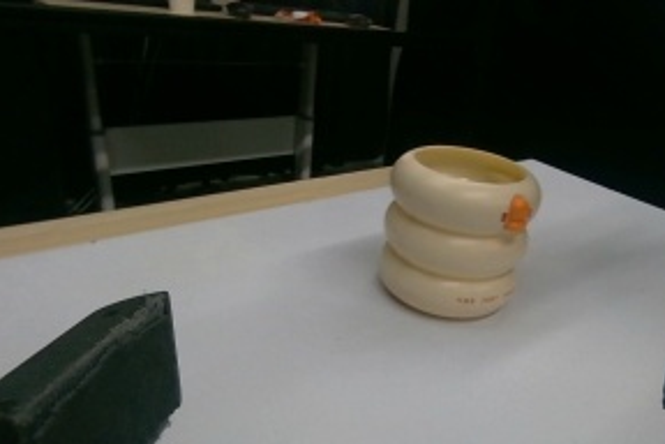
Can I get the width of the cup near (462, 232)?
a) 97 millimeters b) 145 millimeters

a

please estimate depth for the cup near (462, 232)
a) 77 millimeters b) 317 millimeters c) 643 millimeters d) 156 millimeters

b

